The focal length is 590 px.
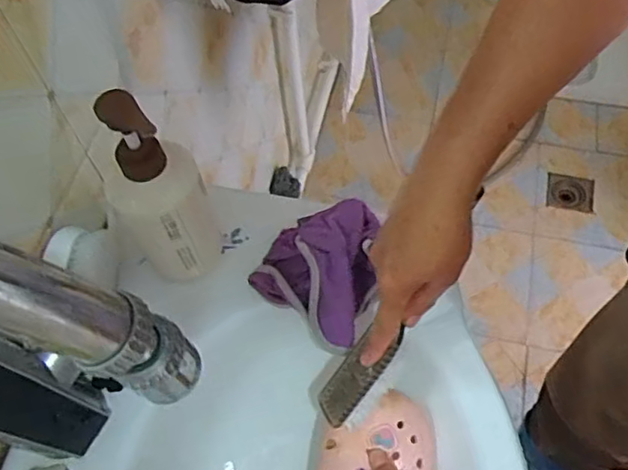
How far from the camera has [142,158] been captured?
44.0cm

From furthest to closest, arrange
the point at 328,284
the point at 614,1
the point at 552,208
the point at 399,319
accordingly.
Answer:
1. the point at 552,208
2. the point at 328,284
3. the point at 399,319
4. the point at 614,1

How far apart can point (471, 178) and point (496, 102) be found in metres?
0.052

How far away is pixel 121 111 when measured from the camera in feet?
1.314

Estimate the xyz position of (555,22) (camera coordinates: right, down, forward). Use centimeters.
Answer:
(14.1, -12.4, 34.5)

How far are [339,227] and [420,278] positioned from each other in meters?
0.141

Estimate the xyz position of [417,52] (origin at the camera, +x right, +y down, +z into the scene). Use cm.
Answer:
(31.0, -55.1, 178.1)

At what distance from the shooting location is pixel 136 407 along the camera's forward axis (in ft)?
1.803

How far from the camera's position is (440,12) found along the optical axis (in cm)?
189.7

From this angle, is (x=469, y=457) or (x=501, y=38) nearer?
(x=501, y=38)

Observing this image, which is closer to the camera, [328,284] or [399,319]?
[399,319]

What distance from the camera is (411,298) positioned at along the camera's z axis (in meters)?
0.437

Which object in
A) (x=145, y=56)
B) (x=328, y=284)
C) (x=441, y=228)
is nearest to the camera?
(x=441, y=228)

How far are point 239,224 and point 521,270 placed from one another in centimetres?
100.4

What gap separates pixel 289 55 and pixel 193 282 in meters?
0.674

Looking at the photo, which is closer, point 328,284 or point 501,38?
point 501,38

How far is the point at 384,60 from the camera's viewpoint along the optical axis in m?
1.752

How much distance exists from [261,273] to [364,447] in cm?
17.5

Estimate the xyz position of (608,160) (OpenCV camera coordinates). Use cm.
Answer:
(77.0, -19.5, 154.8)

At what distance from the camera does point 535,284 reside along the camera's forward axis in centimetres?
139.5

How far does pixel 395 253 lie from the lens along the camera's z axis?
419 millimetres

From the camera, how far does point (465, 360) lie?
531mm

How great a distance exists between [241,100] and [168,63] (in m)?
0.289
